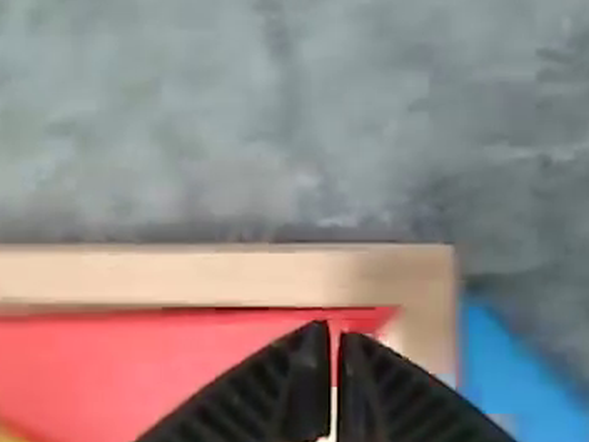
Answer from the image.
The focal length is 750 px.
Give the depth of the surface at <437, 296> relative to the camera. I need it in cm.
12.8 cm
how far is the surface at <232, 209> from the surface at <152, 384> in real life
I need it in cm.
3.5 cm
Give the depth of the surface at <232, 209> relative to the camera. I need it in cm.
14.5 cm
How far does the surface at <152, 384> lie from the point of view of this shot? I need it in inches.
5.6 in
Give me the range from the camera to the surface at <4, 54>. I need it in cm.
15.3 cm
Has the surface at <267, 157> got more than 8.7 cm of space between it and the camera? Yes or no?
yes
